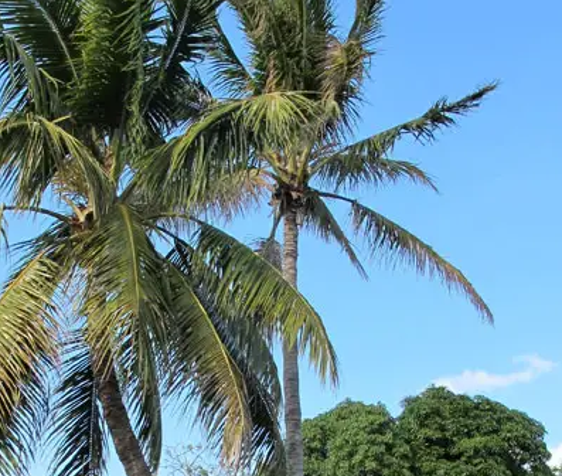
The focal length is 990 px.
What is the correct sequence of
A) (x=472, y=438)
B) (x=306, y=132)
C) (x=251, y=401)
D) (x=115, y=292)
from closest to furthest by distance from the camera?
(x=115, y=292)
(x=251, y=401)
(x=306, y=132)
(x=472, y=438)

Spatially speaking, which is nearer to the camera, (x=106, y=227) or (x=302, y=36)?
(x=106, y=227)

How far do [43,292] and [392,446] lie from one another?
13.6 meters

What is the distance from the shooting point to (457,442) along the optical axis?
20.8 metres

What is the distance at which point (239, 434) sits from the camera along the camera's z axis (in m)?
8.12

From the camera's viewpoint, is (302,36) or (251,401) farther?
(302,36)

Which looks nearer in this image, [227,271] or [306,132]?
[227,271]

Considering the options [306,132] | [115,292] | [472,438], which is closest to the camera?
[115,292]

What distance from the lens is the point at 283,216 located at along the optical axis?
14443 millimetres

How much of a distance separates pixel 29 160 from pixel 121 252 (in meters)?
1.22

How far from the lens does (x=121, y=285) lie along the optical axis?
26.7 ft

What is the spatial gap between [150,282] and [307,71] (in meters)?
5.90

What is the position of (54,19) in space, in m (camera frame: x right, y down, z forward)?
(-2.21, -2.13, 9.71)

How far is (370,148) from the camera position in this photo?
571 inches

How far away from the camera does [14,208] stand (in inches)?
358

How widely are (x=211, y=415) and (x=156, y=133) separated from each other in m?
3.08

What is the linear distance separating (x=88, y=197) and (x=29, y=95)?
4.72 feet

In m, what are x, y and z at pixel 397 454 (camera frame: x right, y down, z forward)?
(2.45, 4.54, 20.62)

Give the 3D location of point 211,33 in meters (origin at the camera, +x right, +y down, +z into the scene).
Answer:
(-0.71, -2.09, 10.25)

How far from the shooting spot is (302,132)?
39.9ft

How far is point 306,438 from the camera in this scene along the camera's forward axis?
21.7 metres

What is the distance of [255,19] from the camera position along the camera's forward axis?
44.2ft

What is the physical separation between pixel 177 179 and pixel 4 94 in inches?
80.7
